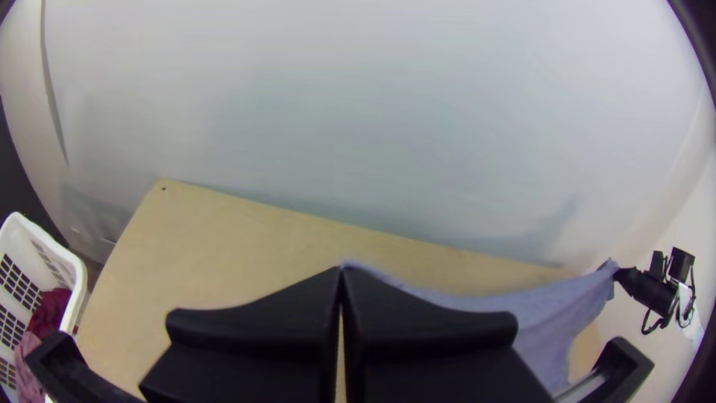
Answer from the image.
Find the depth of the spot at (440, 134). In mm, please. No need to be exact. Answer in JSON.
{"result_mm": 350}
The spot at (232, 292) is how far from the camera? In mm, please. No need to be exact. Answer in JSON.
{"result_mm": 316}
Can you estimate how far the spot at (232, 292) is from the spot at (156, 118)? In mm, please. No need to be exact. Answer in JSON.
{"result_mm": 301}
